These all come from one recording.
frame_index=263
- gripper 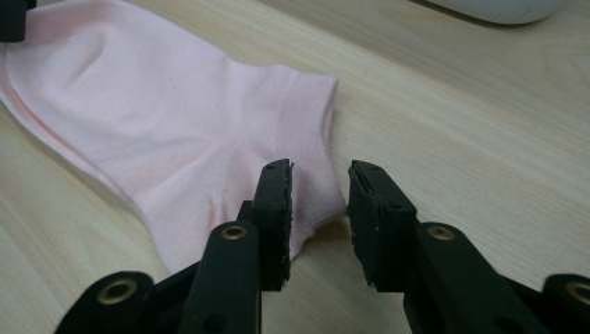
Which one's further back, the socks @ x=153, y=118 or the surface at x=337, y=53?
surface at x=337, y=53
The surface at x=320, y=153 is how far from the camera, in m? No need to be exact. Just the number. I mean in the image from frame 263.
0.10
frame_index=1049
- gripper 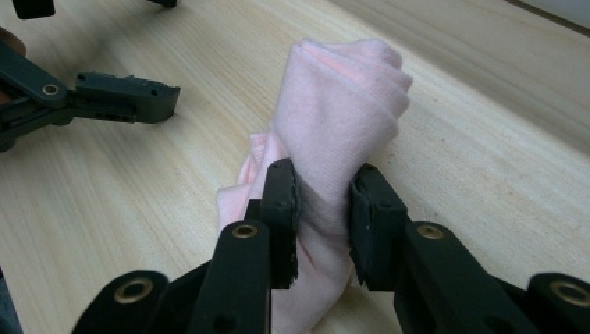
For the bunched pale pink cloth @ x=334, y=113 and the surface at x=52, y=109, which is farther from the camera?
surface at x=52, y=109
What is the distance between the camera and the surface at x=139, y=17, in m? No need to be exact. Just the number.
0.19
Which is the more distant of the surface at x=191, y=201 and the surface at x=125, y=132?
surface at x=125, y=132
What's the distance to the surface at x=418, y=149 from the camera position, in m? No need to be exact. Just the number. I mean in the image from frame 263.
0.13
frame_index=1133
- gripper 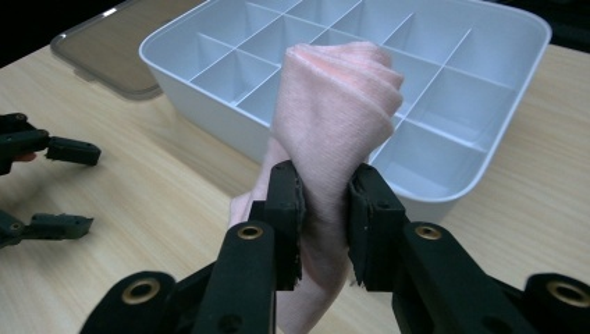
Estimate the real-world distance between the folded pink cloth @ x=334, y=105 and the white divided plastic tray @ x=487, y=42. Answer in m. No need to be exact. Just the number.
0.30
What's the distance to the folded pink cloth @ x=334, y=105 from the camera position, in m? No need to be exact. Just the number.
0.08
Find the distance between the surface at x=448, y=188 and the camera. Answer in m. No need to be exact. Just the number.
0.25
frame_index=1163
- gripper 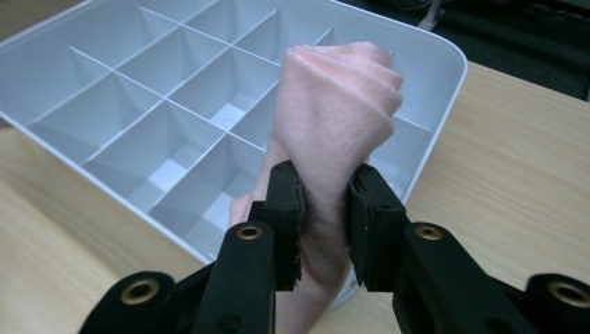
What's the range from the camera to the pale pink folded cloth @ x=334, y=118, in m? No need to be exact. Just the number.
0.08
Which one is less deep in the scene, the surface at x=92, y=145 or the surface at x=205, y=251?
surface at x=205, y=251
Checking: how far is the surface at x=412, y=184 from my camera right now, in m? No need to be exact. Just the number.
0.16
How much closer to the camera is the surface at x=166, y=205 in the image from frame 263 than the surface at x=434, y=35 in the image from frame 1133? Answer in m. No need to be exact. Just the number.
0.22
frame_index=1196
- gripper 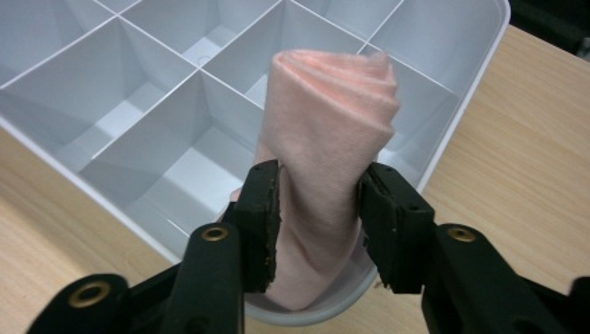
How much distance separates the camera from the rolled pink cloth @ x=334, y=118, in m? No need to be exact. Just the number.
0.08
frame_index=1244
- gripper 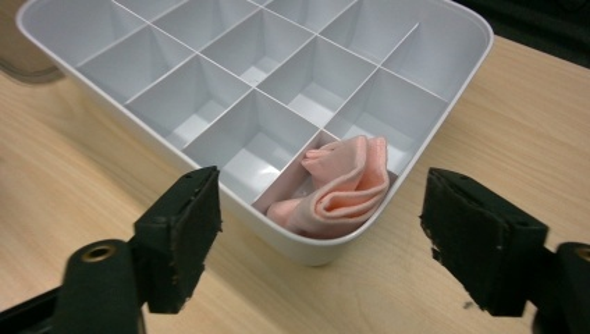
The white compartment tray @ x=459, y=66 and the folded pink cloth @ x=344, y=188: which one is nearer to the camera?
folded pink cloth
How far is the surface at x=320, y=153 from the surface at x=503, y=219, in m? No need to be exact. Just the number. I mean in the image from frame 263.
0.07
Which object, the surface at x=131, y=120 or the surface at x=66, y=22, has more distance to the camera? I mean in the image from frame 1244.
surface at x=66, y=22
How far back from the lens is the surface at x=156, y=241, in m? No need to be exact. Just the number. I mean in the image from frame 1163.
0.23
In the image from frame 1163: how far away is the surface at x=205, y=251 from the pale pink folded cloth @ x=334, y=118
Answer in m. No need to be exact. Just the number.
0.18
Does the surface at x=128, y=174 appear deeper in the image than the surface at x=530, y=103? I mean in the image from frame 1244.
No
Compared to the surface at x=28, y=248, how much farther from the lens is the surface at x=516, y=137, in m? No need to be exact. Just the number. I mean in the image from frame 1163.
0.07
